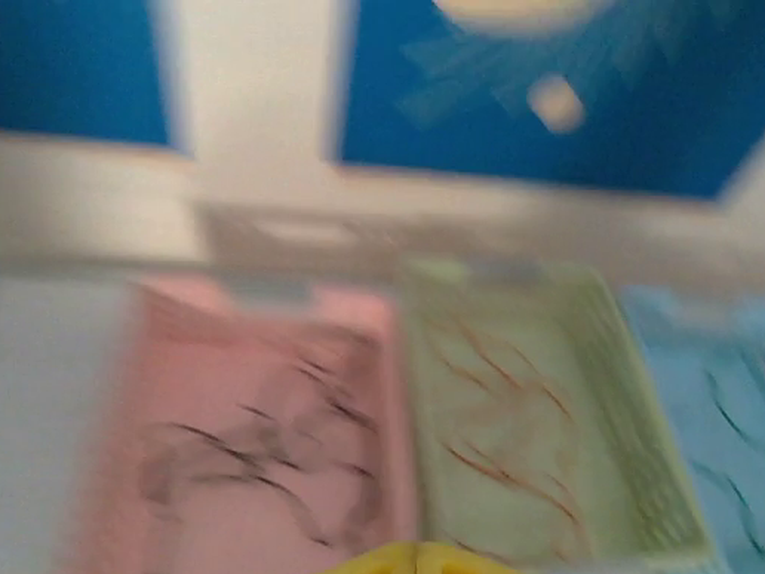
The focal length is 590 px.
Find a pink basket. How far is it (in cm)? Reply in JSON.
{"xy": [254, 467], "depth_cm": 47.9}
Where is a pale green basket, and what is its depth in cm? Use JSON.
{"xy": [547, 325], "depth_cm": 63.2}
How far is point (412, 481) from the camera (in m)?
0.436
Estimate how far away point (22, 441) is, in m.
0.458
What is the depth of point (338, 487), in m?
0.482
